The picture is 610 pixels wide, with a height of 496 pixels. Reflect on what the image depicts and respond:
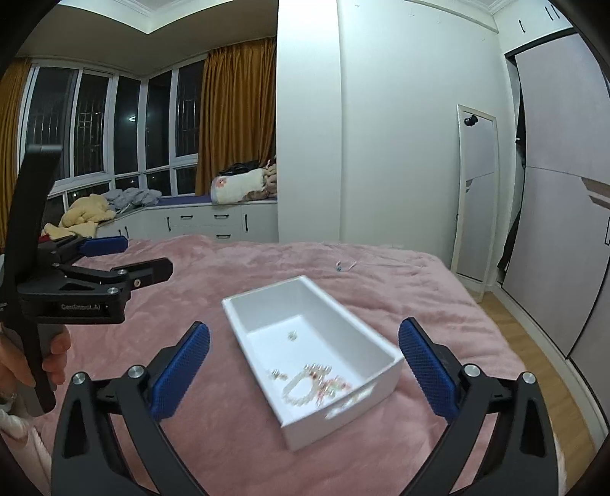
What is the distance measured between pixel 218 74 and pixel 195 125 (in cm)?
67.4

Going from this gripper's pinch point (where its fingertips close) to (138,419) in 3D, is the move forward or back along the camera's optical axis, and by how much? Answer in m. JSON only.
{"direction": "back", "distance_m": 0.086}

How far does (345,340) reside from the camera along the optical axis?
1.249ft

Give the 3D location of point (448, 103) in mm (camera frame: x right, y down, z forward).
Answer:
(963, -1002, 1109)

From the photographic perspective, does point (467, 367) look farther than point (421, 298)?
No

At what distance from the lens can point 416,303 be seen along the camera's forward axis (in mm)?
530

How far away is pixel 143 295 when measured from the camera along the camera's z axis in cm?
53.9

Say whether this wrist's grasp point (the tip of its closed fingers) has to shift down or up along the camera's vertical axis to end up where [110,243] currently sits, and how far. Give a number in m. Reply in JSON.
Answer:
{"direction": "up", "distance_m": 0.047}

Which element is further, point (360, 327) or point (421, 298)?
point (421, 298)

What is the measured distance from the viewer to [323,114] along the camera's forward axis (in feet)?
3.880

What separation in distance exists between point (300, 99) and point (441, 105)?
93.6 cm

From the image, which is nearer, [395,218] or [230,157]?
[395,218]

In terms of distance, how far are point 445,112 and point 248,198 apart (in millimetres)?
1577

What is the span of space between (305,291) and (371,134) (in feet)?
3.848

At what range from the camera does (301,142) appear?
1.255 meters

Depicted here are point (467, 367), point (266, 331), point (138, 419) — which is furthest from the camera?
point (266, 331)

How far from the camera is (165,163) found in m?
2.363

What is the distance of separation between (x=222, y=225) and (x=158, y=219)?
704 millimetres

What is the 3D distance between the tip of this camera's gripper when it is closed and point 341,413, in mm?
210

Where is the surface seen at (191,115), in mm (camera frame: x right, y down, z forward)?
(-1320, -1601, 2138)

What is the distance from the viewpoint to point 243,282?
2.179ft

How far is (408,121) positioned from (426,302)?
1.215 meters

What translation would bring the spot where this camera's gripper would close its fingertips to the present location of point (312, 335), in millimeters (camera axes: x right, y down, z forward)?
(14, 135, 342)

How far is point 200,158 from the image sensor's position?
2122 mm

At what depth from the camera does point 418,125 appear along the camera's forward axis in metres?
1.197

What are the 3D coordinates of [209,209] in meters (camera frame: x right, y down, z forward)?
(-0.795, -0.364, 1.806)

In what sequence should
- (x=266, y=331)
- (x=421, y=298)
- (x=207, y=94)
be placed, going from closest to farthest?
(x=266, y=331)
(x=421, y=298)
(x=207, y=94)
